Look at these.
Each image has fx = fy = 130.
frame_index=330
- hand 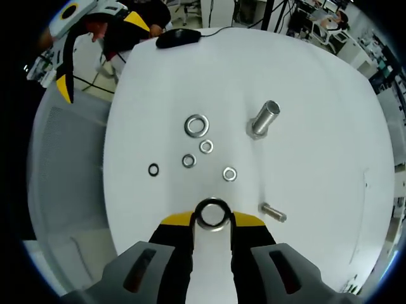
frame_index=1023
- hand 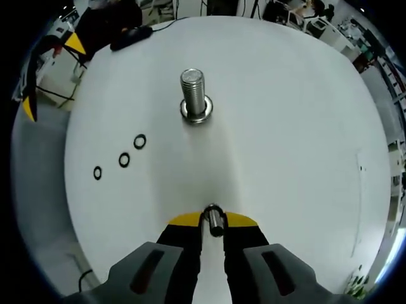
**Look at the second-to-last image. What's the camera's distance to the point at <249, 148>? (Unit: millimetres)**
That's 179 millimetres.

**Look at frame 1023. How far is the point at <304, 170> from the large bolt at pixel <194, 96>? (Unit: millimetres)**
It comes to 157 millimetres.

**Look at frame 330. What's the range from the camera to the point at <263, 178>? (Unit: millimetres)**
Estimated at 170 millimetres.

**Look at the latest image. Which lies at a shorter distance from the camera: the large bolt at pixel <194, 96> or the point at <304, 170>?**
The large bolt at pixel <194, 96> sits closer.

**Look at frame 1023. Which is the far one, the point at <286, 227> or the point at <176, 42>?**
the point at <176, 42>

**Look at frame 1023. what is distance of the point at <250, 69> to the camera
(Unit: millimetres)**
Depth: 170 millimetres.

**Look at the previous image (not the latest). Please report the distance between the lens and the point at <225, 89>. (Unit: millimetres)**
199 millimetres, roughly.

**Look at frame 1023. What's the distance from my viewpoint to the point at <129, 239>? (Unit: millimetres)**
Close to 122 millimetres.

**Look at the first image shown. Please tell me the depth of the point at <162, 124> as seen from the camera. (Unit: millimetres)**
That's 193 millimetres.

